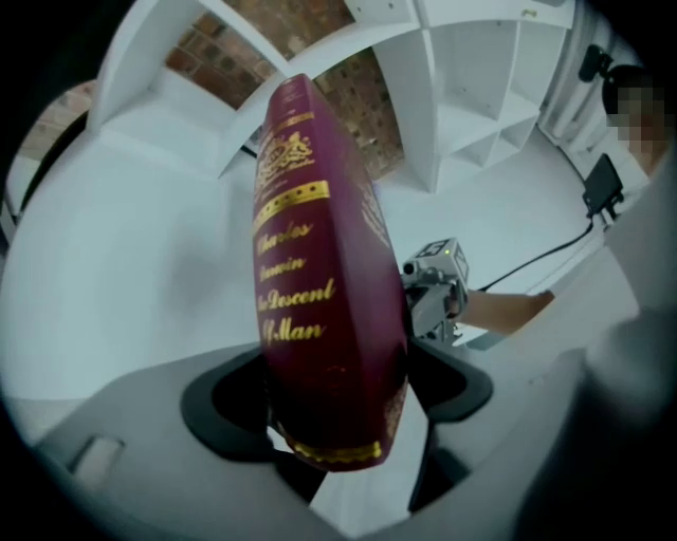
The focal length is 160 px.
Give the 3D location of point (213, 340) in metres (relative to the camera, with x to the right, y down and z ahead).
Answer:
(-0.169, 0.097, 0.166)

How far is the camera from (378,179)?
846 millimetres

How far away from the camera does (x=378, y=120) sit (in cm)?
54.4

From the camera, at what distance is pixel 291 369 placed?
8.0cm

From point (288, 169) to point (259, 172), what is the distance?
0.105 feet

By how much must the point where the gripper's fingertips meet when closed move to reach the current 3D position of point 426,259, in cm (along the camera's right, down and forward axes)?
(11.2, -6.4, 10.1)

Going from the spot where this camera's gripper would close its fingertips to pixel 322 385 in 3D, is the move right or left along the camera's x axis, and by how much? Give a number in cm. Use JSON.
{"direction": "left", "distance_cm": 1.9}

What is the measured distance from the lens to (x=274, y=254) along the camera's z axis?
0.296 feet

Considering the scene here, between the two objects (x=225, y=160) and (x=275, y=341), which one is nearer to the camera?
(x=275, y=341)

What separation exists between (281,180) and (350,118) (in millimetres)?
686

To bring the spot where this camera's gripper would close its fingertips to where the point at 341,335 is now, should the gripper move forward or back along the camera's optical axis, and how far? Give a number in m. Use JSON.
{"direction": "back", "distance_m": 0.034}

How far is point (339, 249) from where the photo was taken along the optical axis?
8.3cm

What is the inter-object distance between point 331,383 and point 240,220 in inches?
13.50

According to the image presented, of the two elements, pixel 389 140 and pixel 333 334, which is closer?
pixel 333 334

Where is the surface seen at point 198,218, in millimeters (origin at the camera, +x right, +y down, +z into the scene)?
(-242, -83, 210)

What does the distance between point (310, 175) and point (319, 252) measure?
0.05m

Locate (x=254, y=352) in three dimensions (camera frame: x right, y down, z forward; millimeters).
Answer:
(-59, 58, 92)

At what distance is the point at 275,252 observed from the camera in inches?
3.54

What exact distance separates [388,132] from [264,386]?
94.2cm

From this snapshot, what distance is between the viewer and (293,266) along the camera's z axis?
84mm

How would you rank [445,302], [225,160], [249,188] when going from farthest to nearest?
1. [249,188]
2. [225,160]
3. [445,302]

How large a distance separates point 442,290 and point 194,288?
12.21 inches

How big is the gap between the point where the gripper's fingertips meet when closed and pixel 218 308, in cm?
20.2

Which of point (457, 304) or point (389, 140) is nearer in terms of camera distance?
point (457, 304)

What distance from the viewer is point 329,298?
7.9 cm

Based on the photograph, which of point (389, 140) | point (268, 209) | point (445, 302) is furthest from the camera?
point (389, 140)

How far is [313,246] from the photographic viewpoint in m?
0.08
